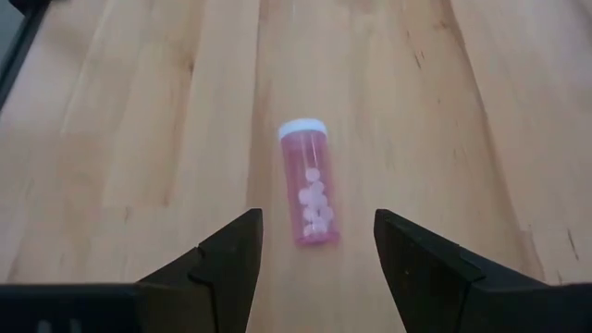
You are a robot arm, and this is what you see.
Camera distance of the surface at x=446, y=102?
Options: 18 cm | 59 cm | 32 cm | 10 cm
18 cm
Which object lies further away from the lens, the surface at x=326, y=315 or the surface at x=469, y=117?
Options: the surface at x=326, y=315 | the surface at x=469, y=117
the surface at x=469, y=117
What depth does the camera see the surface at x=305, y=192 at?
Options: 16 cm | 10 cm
16 cm
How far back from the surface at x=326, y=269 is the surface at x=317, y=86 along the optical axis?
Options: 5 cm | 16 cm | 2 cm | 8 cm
5 cm
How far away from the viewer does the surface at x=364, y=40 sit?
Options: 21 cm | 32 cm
21 cm
